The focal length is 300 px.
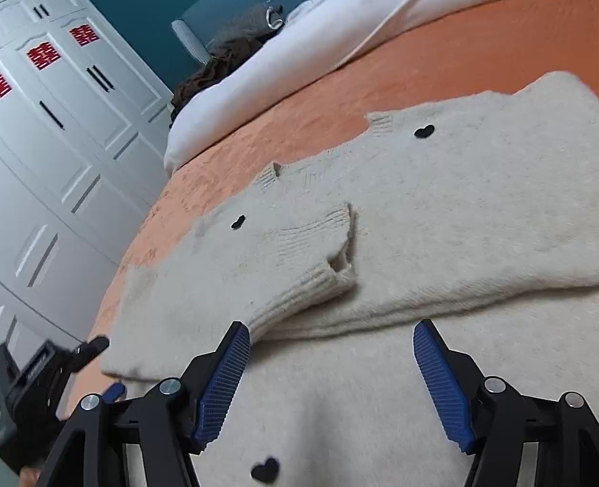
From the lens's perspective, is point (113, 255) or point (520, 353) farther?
point (113, 255)

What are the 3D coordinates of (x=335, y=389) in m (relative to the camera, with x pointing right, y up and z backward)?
(0.018, -0.078, -0.145)

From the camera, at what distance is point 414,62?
15.36 inches

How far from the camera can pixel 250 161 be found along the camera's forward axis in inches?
19.49

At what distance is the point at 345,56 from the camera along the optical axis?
597 mm

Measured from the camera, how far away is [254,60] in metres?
0.664

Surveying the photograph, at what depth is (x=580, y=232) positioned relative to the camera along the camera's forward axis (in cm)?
10.2

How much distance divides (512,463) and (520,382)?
0.228 ft

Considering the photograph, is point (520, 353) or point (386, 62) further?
point (386, 62)

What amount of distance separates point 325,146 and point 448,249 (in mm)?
245

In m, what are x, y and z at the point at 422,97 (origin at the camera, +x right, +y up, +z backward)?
(0.142, 0.176, -0.301)

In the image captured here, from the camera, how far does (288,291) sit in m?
0.177

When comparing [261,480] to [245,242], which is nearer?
[261,480]

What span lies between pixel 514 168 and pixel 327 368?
6.80 inches

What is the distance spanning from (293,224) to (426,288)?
140mm

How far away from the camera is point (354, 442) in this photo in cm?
11.9

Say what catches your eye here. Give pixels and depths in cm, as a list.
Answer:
- orange bedspread [473,40]: 34.3 cm
- ribbed cuff [329,256]: 18.5 cm
- cream knit sweater [425,410]: 10.9 cm
- white duvet [377,11]: 52.3 cm

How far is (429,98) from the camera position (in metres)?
0.292
